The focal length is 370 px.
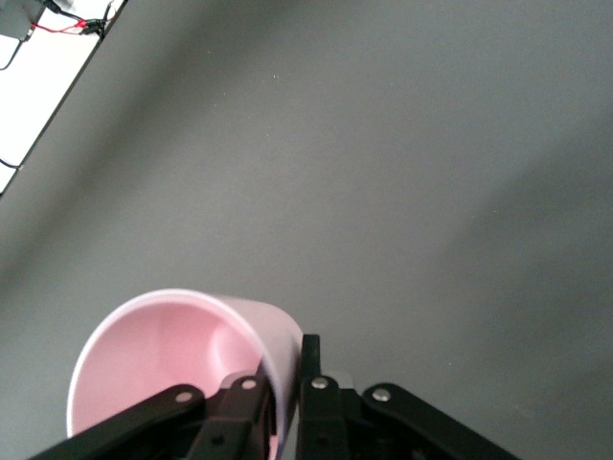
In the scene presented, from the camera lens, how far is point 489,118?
47.1 centimetres

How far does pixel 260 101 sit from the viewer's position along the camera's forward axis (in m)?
0.539

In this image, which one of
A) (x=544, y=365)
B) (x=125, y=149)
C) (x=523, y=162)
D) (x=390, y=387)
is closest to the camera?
(x=390, y=387)

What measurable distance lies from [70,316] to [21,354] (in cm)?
18.3

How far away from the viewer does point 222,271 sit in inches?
24.19

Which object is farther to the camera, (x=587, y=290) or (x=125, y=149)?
(x=125, y=149)

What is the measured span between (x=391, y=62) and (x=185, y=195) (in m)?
0.369

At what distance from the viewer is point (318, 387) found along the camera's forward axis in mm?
118

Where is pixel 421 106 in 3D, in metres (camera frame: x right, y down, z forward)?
(0.149, -0.165, 0.488)

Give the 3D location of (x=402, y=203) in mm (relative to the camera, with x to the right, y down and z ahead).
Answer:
(131, -39, 520)

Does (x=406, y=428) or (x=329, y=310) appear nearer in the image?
(x=406, y=428)

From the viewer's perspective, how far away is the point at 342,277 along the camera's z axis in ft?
1.844

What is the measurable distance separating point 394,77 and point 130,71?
408 mm

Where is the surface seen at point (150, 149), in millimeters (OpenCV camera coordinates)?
(-257, -134, 600)

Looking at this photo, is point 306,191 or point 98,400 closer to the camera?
point 98,400

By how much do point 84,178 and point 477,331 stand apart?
68.9 centimetres

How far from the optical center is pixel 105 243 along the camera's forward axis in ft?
2.184

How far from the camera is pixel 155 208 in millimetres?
622

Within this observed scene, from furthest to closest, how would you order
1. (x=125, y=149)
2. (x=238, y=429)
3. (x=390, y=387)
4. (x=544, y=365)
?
(x=125, y=149)
(x=544, y=365)
(x=390, y=387)
(x=238, y=429)

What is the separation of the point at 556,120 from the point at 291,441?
0.471 metres

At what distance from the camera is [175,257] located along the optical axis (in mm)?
632

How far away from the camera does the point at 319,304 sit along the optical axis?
58.0 centimetres

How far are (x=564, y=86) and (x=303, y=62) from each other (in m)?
0.330
